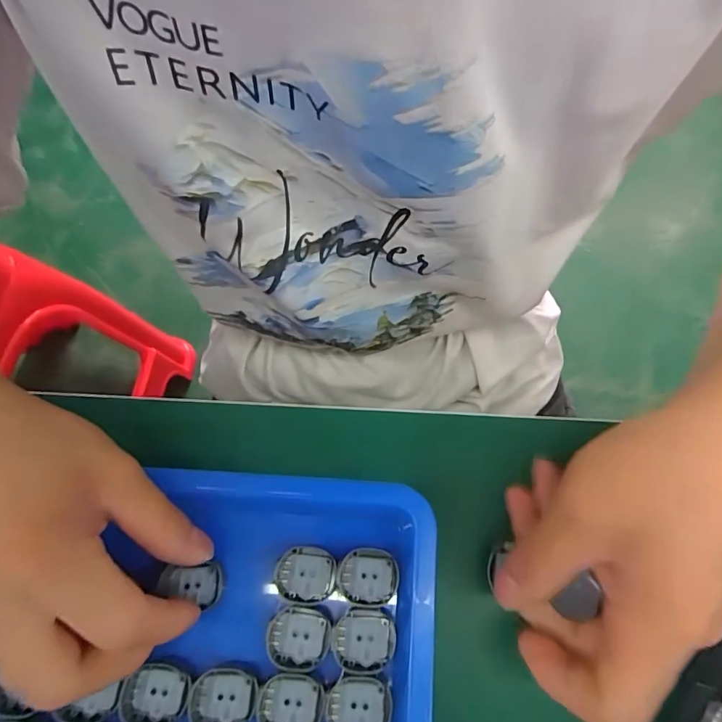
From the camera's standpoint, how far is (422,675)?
0.186m

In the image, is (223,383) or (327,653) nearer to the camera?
(327,653)

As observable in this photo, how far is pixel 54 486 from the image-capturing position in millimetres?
173

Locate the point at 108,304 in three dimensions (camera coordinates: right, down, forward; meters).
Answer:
(-0.441, -0.098, 0.839)

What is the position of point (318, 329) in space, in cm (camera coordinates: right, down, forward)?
(-2.7, -2.0, 30.5)

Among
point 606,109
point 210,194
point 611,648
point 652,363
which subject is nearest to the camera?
point 611,648

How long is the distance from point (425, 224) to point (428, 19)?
0.313ft

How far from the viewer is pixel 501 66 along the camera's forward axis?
17.0 cm

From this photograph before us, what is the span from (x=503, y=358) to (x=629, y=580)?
230 mm

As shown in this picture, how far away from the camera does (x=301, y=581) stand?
218mm

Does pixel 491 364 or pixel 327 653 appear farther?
pixel 491 364

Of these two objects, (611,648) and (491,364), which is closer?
(611,648)

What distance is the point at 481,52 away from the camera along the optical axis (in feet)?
0.538

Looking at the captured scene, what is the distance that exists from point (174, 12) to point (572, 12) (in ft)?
0.458

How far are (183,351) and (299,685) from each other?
3.020ft

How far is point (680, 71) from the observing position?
0.590ft

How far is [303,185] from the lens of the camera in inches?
9.14

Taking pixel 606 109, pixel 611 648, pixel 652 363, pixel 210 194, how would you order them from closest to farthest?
pixel 611 648
pixel 606 109
pixel 210 194
pixel 652 363

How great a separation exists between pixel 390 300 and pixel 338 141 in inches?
4.55

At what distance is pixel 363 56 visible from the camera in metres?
0.164

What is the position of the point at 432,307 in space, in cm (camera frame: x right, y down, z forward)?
(5.0, -3.6, 31.0)

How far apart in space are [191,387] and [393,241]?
89.6 cm

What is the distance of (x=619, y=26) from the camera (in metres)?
0.163
